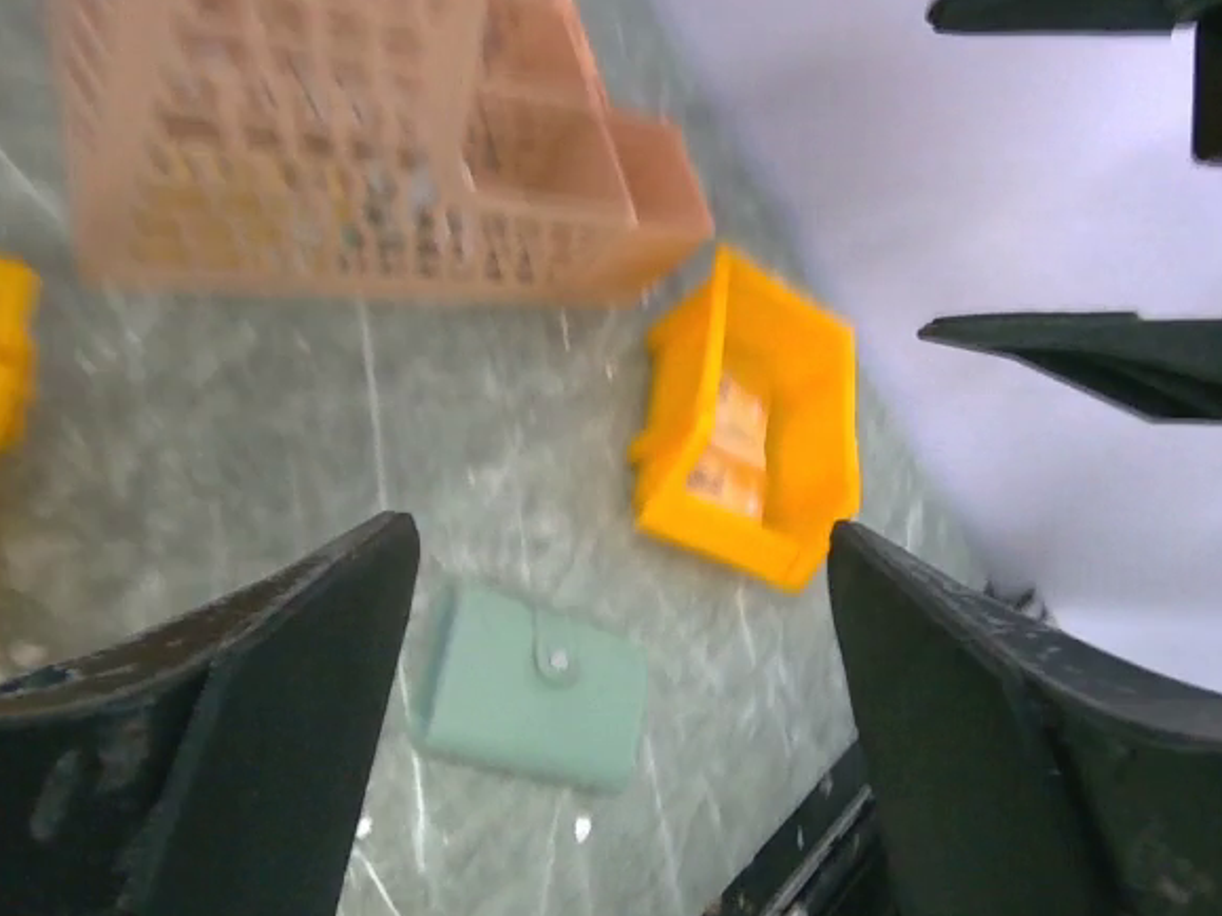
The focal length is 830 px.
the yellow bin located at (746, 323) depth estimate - 21.7 inches
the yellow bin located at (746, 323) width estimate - 5.4 inches
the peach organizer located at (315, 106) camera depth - 12.1 inches
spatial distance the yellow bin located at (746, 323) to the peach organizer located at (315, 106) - 12.4 inches
